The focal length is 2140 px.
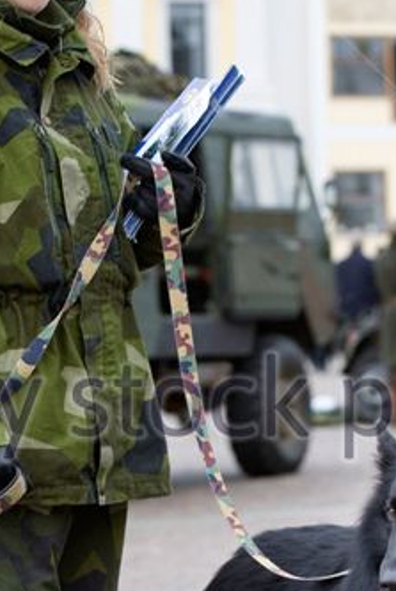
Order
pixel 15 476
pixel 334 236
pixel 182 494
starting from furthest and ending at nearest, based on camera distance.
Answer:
pixel 334 236, pixel 182 494, pixel 15 476

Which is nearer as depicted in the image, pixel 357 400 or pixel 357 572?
pixel 357 572

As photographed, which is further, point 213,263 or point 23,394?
point 213,263

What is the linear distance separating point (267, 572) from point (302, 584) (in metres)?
0.13

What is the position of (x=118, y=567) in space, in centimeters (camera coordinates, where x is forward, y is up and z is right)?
(410, -52, -15)

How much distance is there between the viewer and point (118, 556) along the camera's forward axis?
4.08m

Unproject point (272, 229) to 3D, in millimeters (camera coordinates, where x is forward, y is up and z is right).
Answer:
(16173, 493, 561)

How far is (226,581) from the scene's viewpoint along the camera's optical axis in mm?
4150

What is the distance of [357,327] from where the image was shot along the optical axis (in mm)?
27526

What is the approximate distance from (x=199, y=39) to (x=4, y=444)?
157 feet

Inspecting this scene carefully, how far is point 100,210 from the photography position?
3978 mm

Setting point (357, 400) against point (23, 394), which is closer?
point (23, 394)

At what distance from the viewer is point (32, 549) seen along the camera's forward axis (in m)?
3.83

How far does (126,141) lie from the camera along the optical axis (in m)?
4.25

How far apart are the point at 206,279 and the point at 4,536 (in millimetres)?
12058

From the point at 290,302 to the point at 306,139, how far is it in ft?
110

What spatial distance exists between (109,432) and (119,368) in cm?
13

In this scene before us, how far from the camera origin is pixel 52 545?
152 inches

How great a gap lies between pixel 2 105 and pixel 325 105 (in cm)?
4661

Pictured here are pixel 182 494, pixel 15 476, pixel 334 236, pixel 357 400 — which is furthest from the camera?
pixel 334 236

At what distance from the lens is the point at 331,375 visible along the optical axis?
32649mm

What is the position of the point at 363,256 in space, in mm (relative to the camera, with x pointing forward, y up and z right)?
(29279, 531, 2251)

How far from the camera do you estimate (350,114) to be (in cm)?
5042
